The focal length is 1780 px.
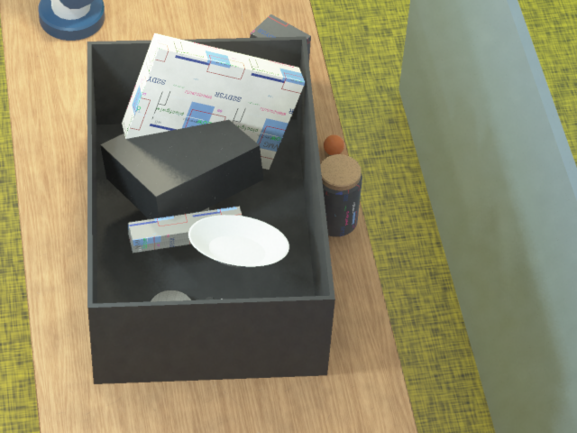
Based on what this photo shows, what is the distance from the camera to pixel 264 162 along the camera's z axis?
3.278 metres

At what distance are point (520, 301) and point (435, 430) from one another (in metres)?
0.442

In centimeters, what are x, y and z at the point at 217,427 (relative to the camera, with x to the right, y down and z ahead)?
(-11.9, 35.3, 299.0)

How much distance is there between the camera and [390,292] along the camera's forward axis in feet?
13.046

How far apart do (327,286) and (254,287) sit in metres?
0.272

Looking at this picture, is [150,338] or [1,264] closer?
[150,338]

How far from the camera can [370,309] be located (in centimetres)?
315.8

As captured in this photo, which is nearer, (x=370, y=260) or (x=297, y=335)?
(x=297, y=335)

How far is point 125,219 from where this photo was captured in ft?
10.697

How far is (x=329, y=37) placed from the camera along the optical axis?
4.476 m

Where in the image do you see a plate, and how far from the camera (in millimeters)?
(238, 241), 3056 millimeters

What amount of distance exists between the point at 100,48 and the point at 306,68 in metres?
0.377

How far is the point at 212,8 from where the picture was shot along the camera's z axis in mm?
3622

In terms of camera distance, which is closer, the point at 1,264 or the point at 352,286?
the point at 352,286

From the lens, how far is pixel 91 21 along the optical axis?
3535 millimetres

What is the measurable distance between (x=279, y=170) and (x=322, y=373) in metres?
0.465

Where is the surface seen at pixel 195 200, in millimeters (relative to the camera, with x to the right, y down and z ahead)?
(-164, -28, 3124)

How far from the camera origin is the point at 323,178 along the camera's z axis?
3.156 m
